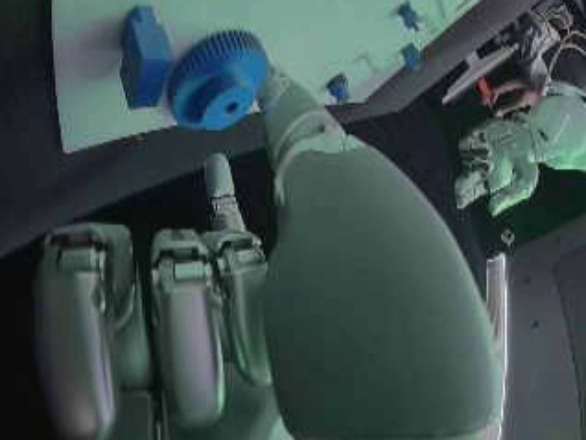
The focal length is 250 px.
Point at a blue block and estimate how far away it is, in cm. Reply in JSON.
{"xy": [146, 57], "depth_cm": 6.6}
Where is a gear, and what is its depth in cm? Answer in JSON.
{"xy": [216, 78], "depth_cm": 11.5}
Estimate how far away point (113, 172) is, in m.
0.17
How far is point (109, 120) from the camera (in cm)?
11.3
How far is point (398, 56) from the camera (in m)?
0.28
